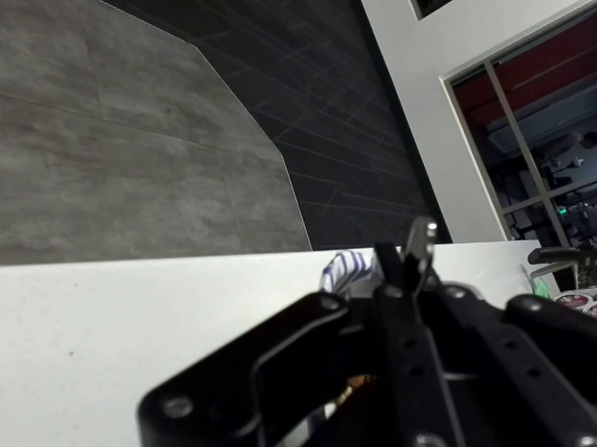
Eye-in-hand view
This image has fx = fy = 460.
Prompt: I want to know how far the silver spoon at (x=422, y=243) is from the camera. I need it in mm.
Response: Depth: 151 millimeters.

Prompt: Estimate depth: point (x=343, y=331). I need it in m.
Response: Estimated at 0.119 meters.

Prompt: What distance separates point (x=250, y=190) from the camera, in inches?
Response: Looks like 69.7 inches.

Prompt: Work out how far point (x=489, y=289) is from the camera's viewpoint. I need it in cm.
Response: 60.7 centimeters, roughly.

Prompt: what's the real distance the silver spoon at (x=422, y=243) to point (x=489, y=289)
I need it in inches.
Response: roughly 20.1 inches

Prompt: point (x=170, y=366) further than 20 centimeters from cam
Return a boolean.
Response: false

